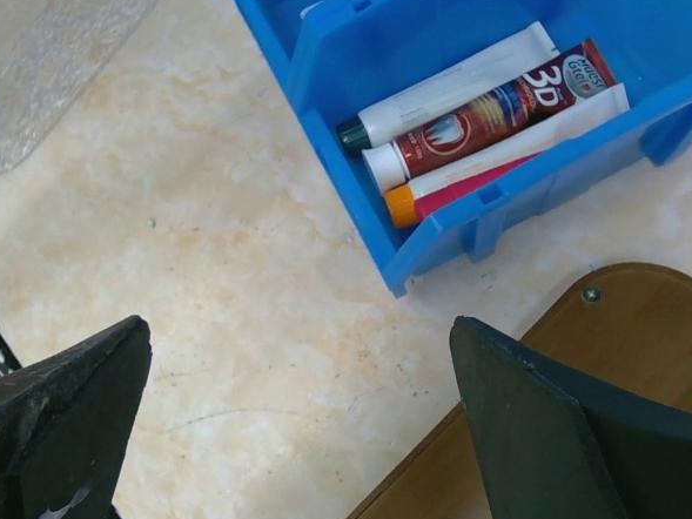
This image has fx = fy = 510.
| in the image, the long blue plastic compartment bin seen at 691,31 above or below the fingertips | above |
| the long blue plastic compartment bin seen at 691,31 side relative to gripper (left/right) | right |
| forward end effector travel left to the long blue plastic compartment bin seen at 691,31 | 20.2 centimetres |
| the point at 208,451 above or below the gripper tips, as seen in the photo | below |
